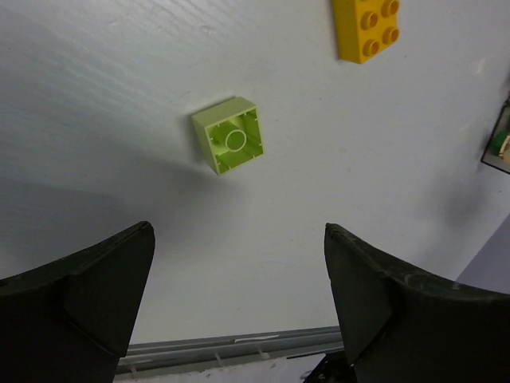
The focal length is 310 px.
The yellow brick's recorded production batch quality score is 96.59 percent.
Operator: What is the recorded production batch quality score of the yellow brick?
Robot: The yellow brick's recorded production batch quality score is 96.59 percent.
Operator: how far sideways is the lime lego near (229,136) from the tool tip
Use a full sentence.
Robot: Lining my fingers up with the lime lego near (229,136) takes a sideways move of 6 millimetres left.
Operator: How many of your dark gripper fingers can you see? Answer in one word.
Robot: Two
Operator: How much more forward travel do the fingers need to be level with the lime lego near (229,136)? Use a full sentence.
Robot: Ignoring sideways offset, the lime lego near (229,136) is ahead of the fingertips along the approach axis by 50 millimetres.
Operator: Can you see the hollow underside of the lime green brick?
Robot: Yes, its hollow underside is visible.
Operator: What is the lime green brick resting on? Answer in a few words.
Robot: On a pale grey flat surface.
